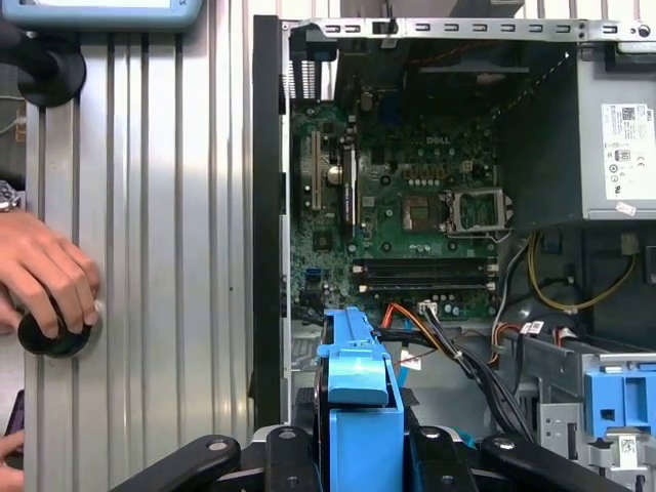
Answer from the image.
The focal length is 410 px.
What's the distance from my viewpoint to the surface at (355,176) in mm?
388 millimeters.

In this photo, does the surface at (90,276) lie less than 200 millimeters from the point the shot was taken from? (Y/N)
N

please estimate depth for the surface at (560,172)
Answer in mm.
349 millimeters.

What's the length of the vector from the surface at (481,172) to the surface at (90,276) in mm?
I'd say 450 millimeters.

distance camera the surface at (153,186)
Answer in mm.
Close to 472 millimeters.

